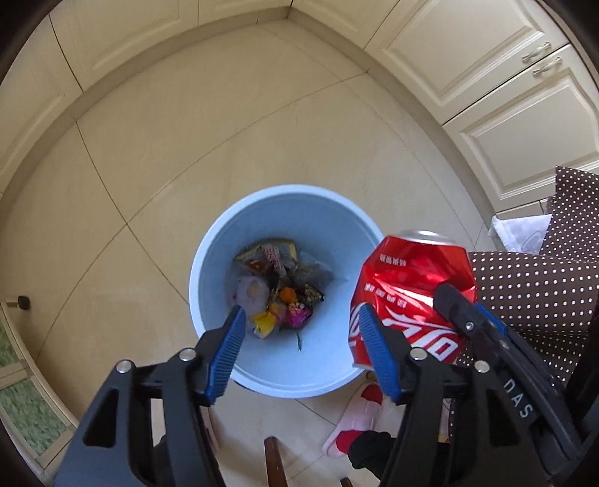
Query: For the log: distance between the crushed red cola can at <412, 277> and the pale blue bin at <292, 210> (centimeters)?
Result: Approximately 20.1 cm
Query: How far does the pale blue bin at <292, 210> lie from the point of view of this shot (centimeters)?
Result: Approximately 30.7 cm
Query: What's the camera depth reading for the crushed red cola can at <412, 277> (centimeters)?
Result: Approximately 13.9 cm
Query: depth of the point at <283, 268>
(Unit: centimeters)
Result: Approximately 44.8 cm
Query: The point at <131, 268> from the point at <283, 268>, distance (centimeters)?
Result: Approximately 34.2 cm
